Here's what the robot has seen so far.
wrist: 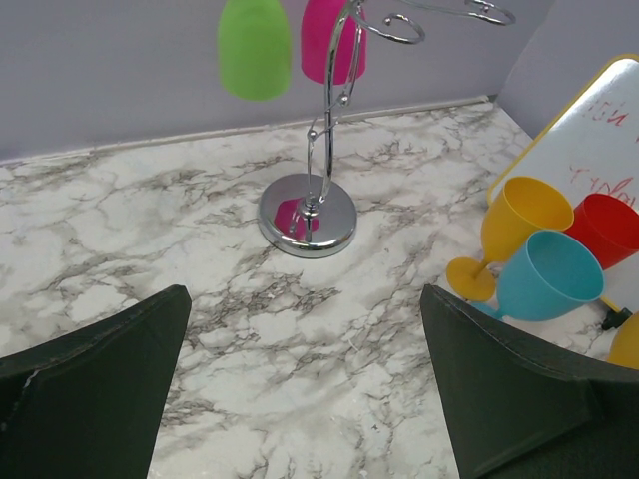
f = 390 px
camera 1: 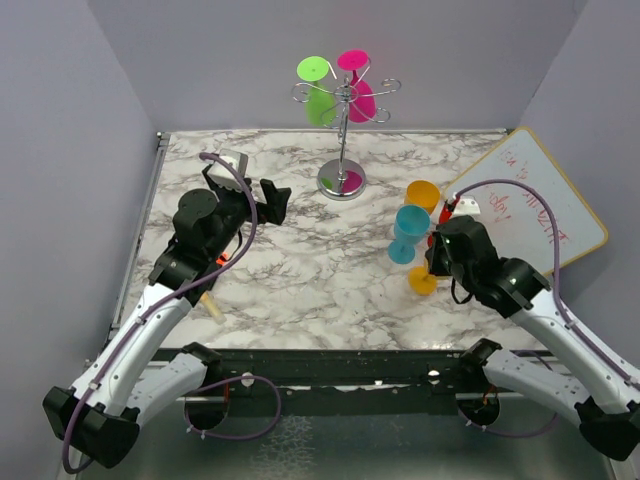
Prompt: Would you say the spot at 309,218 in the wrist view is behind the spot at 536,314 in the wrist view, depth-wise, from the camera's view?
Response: Yes

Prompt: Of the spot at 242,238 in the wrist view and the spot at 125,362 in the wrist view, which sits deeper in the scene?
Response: spot at 242,238 in the wrist view

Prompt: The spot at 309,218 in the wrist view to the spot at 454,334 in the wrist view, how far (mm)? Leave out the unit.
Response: 449

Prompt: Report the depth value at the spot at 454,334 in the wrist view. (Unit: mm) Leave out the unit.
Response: 113

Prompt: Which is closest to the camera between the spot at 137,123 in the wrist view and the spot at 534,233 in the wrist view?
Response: spot at 534,233 in the wrist view

